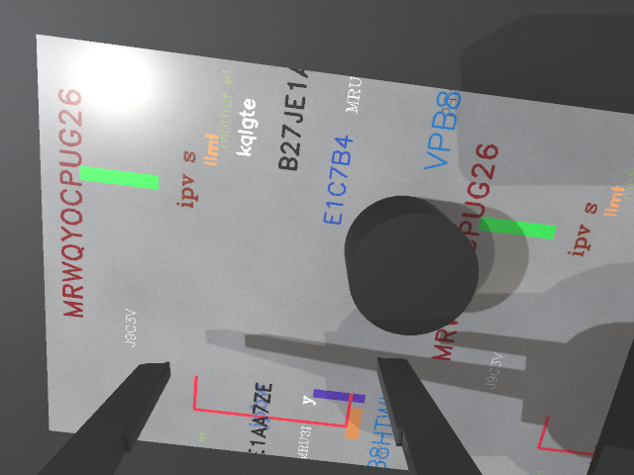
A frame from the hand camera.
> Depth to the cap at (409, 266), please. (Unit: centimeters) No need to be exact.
12 cm
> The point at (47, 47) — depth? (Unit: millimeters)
123 mm
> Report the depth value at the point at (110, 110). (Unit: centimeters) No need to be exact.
13 cm
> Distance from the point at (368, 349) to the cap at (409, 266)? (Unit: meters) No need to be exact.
0.04 m
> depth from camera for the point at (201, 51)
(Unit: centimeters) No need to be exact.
13 cm
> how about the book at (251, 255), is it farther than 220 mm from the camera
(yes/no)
no
